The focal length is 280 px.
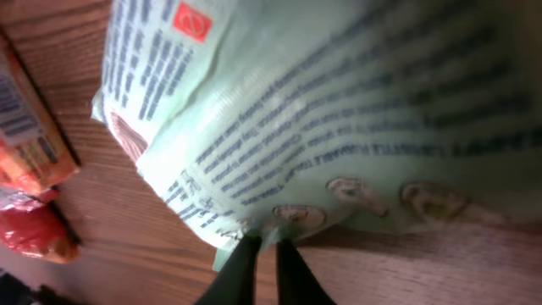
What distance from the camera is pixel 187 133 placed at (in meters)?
0.073

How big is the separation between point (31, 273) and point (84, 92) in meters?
0.464

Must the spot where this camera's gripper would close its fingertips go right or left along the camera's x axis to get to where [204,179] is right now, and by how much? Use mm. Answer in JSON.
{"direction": "left", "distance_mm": 18}

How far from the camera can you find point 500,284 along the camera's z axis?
0.070 m

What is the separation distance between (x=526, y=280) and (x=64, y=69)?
0.168 meters

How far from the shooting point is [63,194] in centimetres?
18.6

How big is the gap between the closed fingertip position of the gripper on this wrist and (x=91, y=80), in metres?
0.095

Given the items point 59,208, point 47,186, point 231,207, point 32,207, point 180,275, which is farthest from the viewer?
point 59,208

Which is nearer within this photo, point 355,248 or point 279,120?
point 279,120

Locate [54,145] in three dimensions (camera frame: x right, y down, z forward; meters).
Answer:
(-0.107, -0.003, 0.136)

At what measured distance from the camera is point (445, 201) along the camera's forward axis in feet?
0.200

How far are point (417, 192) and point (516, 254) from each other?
3.0 centimetres

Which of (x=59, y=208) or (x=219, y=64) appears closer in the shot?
(x=219, y=64)

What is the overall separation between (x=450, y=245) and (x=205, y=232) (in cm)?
7.6

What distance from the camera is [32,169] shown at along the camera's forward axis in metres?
0.129

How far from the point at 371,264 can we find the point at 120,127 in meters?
0.092

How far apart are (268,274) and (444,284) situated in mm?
66

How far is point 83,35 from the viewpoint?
0.097 meters

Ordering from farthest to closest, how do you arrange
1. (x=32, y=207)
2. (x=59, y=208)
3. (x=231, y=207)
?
(x=59, y=208) → (x=32, y=207) → (x=231, y=207)

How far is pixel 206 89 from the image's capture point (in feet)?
0.212

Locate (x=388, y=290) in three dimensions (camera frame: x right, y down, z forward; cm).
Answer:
(3.9, 4.6, 9.0)

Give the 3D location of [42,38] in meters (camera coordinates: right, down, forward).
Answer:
(-0.091, -0.045, 0.109)

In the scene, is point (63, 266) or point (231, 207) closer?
point (231, 207)

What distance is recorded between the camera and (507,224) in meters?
0.063

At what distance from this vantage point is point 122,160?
12.8cm

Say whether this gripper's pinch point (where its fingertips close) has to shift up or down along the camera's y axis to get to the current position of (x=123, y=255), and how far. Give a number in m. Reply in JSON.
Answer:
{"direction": "down", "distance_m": 0.038}

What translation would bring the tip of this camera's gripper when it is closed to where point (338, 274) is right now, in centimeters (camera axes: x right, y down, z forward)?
(2.5, 0.9, 0.2)
